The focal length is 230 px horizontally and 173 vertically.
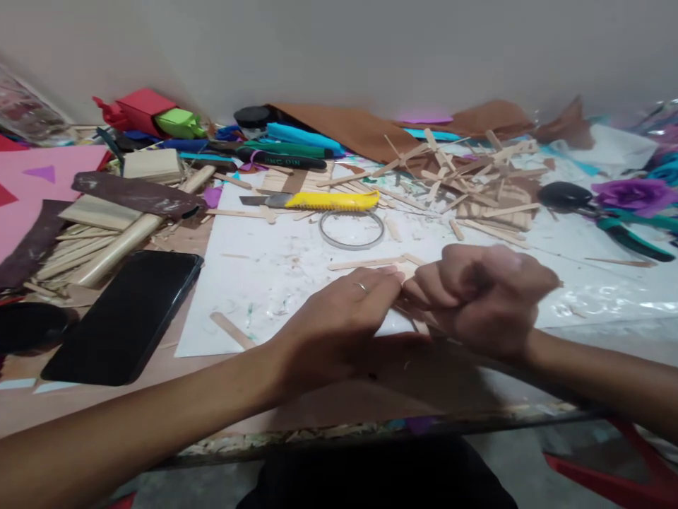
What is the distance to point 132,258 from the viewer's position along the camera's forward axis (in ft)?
0.892

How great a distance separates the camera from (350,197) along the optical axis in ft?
0.938

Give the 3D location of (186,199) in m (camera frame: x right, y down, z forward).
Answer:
(-0.185, -0.089, 0.297)

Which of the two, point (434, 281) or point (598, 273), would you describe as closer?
point (434, 281)

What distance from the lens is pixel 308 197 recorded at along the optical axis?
0.295 m

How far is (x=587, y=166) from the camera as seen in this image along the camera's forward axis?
33.8 centimetres

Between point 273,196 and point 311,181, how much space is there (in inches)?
2.44

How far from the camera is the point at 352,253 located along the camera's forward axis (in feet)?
0.891

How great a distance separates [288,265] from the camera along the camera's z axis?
0.267 m

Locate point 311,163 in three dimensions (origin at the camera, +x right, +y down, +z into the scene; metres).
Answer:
(-0.036, -0.168, 0.323)

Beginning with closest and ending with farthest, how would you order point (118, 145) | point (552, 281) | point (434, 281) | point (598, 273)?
point (552, 281)
point (434, 281)
point (598, 273)
point (118, 145)

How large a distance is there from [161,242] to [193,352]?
0.179m

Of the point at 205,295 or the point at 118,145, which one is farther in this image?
the point at 118,145

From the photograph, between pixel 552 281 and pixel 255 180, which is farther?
pixel 255 180

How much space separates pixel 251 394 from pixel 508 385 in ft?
0.712

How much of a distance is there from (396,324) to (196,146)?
1.434 ft

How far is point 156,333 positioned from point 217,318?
5.3cm

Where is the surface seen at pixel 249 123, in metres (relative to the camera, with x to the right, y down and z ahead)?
(-0.132, -0.262, 0.358)

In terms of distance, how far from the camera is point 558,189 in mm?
298

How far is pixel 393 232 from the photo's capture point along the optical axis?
0.284 metres

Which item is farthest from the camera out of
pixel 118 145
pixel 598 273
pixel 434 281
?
pixel 118 145

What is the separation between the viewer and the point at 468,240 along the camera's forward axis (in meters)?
0.278

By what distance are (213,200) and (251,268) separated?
149 mm
